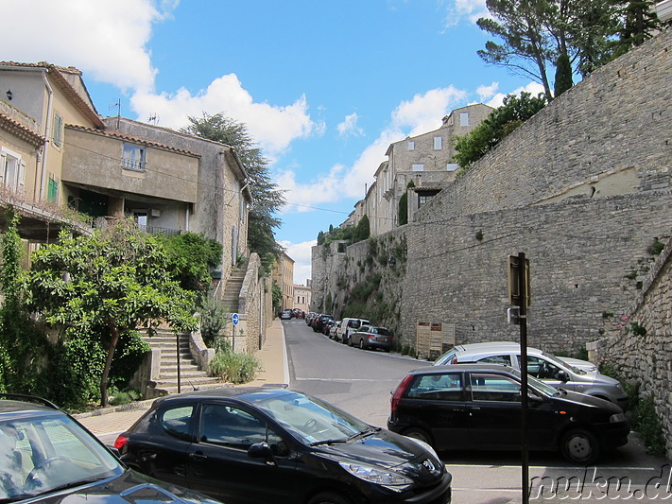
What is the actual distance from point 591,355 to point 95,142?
824 inches

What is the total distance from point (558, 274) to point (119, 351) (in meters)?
16.1

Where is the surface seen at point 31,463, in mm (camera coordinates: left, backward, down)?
(2059, -3605, 1433)

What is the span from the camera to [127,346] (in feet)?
50.5

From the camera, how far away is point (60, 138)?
22551mm

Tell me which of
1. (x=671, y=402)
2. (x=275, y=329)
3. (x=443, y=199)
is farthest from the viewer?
(x=275, y=329)

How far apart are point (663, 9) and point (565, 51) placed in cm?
1012

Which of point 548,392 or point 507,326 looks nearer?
point 548,392

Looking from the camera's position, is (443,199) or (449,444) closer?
(449,444)

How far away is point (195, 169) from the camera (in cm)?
2617

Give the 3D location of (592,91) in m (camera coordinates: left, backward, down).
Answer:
(-11.37, -24.35, -7.14)

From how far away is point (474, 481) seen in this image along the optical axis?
7.39 metres

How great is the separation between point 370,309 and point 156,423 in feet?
114

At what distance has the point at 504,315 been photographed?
23361mm

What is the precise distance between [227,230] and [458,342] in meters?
12.7

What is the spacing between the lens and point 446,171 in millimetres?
53755

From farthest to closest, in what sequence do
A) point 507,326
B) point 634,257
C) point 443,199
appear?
point 443,199 > point 507,326 > point 634,257

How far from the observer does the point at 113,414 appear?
13478 mm

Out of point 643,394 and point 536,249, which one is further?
point 536,249

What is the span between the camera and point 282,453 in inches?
205

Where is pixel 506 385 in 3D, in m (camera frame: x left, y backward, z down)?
(-2.68, -8.61, 2.10)

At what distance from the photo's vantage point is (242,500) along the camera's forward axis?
5.25 meters

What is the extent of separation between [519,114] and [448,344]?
1849 cm
